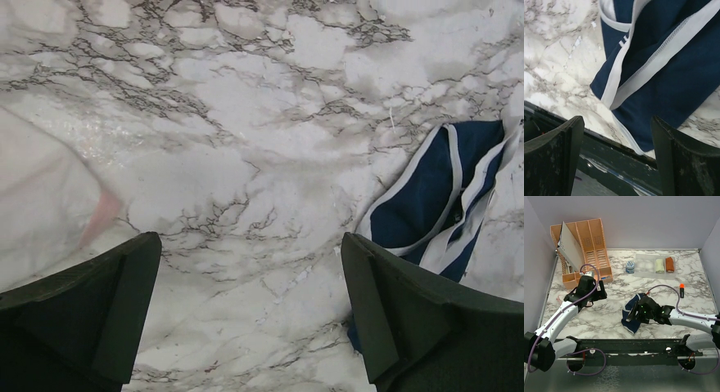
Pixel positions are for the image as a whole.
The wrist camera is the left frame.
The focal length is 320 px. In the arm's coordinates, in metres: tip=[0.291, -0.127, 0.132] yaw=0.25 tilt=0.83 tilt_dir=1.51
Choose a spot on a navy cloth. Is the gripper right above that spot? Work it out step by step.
Navy cloth: pixel (426, 196)
Where the gripper would land: (210, 210)
Gap right in the picture ~ 0.215 m
Gap up in the picture ~ 0.006 m
Picture right, in the arm's axes = (cos(yaw), sin(yaw)) = (cos(0.25), sin(0.25)) = (0.969, 0.247)
Picture up, in the arm's axes = (-sin(yaw), cos(yaw)) = (-0.247, 0.969)
Move = gap right * picture right + gap up * picture up = 0.215 * (0.969, 0.247) + 0.006 * (-0.247, 0.969) = (0.207, 0.059) m
New position = tip + move = (0.291, -0.127) + (0.207, 0.059) = (0.498, -0.068) m
Length of the move = sqrt(0.207**2 + 0.059**2) = 0.215 m
Lined up (within 0.02 m)? 0.215 >= 0.02, so no
